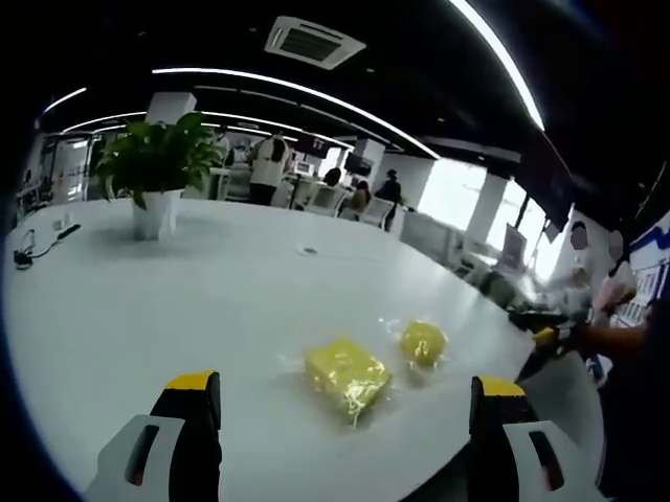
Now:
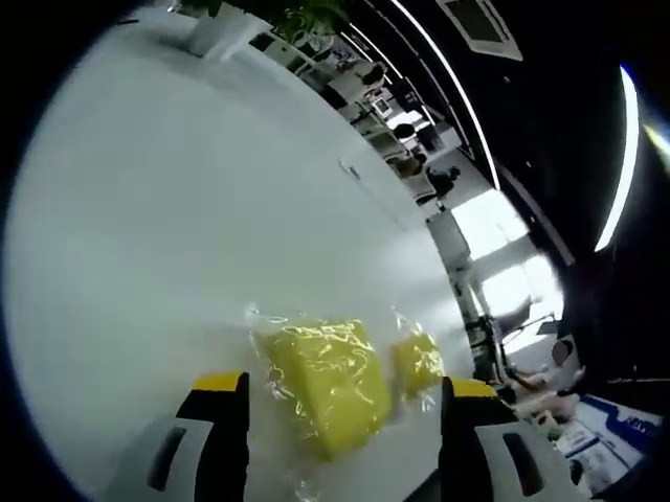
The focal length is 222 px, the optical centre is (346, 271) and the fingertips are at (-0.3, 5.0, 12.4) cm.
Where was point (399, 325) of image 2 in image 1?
[388, 331]
